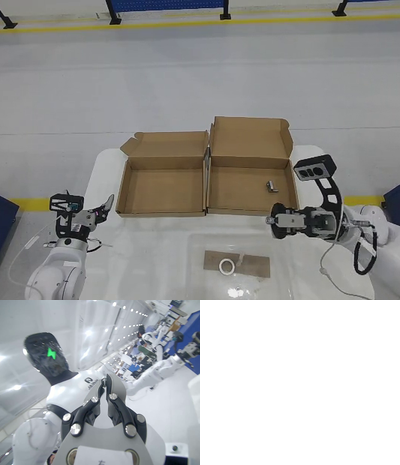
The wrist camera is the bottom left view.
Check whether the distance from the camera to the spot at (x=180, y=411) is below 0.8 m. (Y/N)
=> N.
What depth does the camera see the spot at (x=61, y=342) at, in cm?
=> 351.3 cm.
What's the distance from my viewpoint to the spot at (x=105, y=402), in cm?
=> 32.5 cm.
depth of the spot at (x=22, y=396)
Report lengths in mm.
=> 3333 mm.
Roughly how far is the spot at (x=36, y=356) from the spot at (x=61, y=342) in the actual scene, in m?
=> 3.964 m.
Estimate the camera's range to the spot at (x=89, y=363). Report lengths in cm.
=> 590.8 cm.
